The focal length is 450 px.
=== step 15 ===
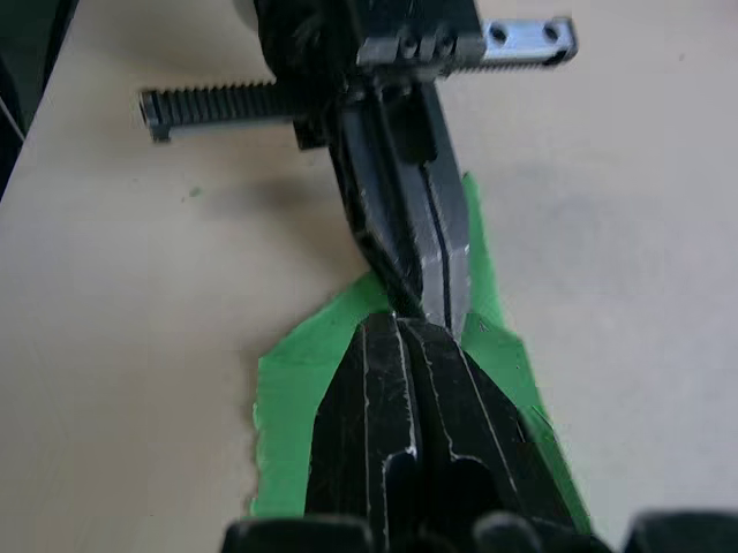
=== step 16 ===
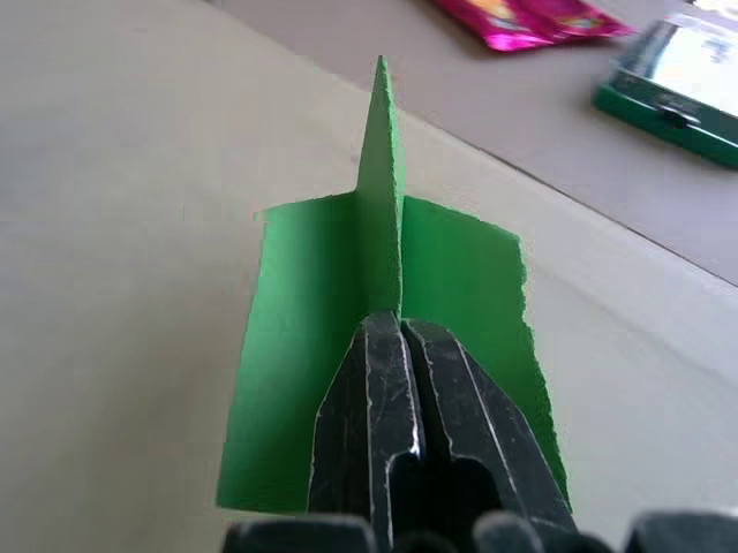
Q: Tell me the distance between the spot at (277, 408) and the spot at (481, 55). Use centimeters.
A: ~28.7 centimeters
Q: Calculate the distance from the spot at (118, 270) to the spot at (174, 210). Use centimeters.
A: Estimated: 3.6 centimeters.
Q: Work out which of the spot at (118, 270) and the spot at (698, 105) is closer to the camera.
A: The spot at (118, 270) sits closer.
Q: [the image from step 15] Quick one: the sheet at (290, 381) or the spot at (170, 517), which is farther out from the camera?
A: I'd go with the sheet at (290, 381).
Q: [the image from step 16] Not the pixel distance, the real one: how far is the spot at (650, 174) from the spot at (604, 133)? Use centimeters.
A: Looks like 3.9 centimeters.
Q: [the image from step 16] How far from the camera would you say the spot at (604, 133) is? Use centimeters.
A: Roughly 26.5 centimeters from the viewpoint.
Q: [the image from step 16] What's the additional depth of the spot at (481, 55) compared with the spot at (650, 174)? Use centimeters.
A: 6.3 centimeters, approximately.
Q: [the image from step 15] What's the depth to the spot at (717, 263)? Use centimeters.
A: Maybe 16.7 centimeters.
